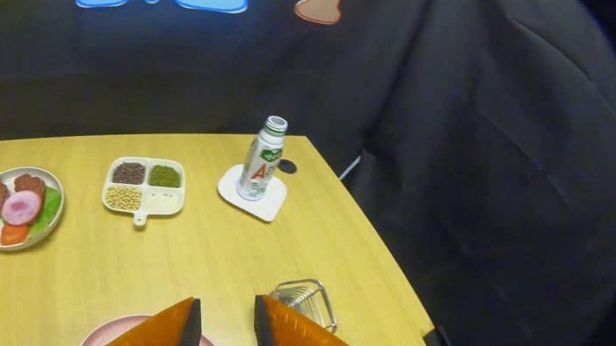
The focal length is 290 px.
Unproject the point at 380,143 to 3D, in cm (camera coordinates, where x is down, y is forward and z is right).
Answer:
(-11.8, 97.9, 25.7)

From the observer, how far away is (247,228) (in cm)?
53.8

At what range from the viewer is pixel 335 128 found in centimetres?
95.8

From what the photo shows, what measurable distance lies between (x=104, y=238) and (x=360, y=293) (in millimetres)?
489

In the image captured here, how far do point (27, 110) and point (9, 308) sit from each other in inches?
19.44

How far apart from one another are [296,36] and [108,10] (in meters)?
0.440

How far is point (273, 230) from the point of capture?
563 millimetres

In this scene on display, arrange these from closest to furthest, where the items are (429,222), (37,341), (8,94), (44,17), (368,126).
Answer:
(37,341) → (44,17) → (8,94) → (429,222) → (368,126)

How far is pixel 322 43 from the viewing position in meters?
0.693

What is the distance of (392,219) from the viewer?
0.948 metres

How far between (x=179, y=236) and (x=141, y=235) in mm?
67

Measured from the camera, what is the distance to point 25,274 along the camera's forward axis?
23.8 centimetres

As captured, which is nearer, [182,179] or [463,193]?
[182,179]

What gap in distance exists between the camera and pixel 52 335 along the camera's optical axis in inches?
7.83

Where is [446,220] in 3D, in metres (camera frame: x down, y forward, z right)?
(0.150, 0.794, 0.433)

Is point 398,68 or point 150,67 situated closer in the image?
point 150,67

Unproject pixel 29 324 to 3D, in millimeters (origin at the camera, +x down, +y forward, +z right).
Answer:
(239, 187, -356)

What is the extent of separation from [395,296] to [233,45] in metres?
0.721

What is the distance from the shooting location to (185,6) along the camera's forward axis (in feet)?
1.473

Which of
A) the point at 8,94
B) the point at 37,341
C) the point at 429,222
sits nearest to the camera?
the point at 37,341

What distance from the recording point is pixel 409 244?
90.1 centimetres

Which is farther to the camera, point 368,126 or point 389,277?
point 368,126

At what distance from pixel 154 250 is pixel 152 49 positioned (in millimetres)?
466
